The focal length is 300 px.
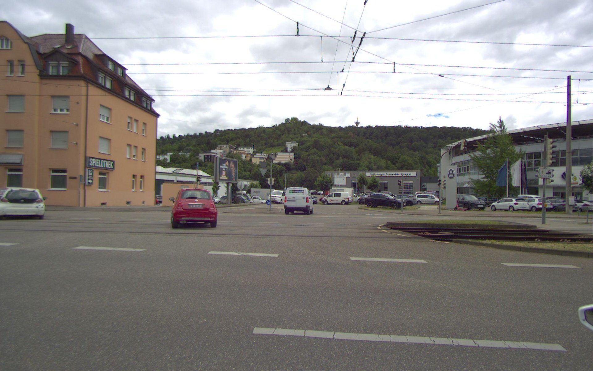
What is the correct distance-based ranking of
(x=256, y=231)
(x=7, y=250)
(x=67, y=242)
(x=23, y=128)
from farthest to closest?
(x=23, y=128), (x=256, y=231), (x=67, y=242), (x=7, y=250)

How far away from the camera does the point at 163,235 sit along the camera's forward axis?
7.91 metres

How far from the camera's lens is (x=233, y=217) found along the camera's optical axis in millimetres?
14743

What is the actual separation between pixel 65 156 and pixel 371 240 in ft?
103

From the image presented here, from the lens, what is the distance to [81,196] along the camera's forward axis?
2894 centimetres

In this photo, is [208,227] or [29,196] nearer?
[208,227]

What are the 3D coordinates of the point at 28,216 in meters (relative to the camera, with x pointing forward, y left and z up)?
(12.93, 11.50, -1.18)

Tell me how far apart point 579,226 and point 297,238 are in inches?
544

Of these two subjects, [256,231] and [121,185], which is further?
[121,185]

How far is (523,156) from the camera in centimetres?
5356

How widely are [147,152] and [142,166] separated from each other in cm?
218

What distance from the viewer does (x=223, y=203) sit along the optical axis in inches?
1258

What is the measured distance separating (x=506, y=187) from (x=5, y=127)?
6491cm

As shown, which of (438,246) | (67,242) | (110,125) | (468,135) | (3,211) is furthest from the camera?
(468,135)

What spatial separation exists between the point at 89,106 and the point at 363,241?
32.7 m

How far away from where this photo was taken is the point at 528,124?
51.9 meters

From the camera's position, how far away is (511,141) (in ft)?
185

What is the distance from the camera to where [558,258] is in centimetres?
640

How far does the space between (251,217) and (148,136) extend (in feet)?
106

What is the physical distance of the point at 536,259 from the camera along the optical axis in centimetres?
631

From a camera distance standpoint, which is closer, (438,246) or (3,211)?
(438,246)

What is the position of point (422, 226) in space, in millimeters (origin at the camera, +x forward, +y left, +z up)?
(12548, -5120, -1528)

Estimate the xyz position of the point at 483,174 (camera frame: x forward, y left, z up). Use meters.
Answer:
(51.62, -31.29, 2.23)
